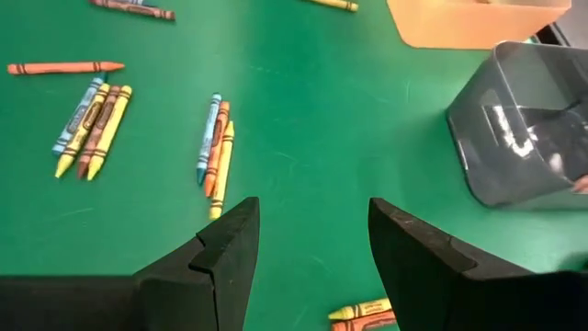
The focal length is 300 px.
Operator: Between the orange crayon at (221, 123) and the yellow crayon at (74, 145), which sits farther from the robot's fingertips?
Robot: yellow crayon
Operator: In the frame, is the grey bin at (517, 111) right or left of the jaws?
Robot: right
